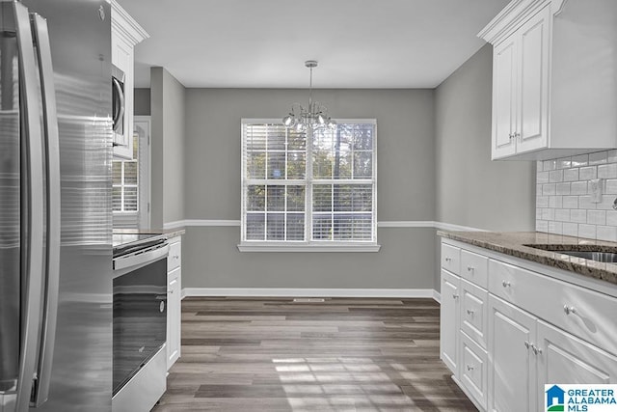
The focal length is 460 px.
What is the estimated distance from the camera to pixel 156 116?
4.68 meters

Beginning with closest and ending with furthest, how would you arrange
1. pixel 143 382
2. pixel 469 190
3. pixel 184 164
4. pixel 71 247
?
1. pixel 71 247
2. pixel 143 382
3. pixel 469 190
4. pixel 184 164

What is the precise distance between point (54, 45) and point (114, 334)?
46.3 inches

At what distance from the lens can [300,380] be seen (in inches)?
116

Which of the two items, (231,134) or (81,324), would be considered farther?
(231,134)

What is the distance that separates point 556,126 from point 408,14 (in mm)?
1478

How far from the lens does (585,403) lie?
1.48 metres

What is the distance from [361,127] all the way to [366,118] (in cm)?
13

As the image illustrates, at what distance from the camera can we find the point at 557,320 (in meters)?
1.63

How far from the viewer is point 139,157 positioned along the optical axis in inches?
202

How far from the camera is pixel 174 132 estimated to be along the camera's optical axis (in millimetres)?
5031

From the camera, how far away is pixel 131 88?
305 cm

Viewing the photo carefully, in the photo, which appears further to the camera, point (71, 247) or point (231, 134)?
point (231, 134)

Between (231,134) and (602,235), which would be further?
(231,134)

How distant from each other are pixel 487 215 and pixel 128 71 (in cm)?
306

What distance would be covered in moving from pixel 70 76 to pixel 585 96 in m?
2.34

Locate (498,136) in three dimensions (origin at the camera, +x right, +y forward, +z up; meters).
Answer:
(1.22, 2.93, 0.45)

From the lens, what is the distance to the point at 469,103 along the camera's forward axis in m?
4.33

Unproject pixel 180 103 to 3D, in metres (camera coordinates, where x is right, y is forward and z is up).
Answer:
(-1.48, 5.27, 1.18)

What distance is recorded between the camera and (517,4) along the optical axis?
8.45 ft

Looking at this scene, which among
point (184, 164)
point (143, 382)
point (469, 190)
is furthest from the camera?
point (184, 164)

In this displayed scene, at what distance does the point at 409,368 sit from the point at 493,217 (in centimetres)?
151

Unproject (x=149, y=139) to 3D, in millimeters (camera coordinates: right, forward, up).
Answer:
(-1759, 5059, 738)
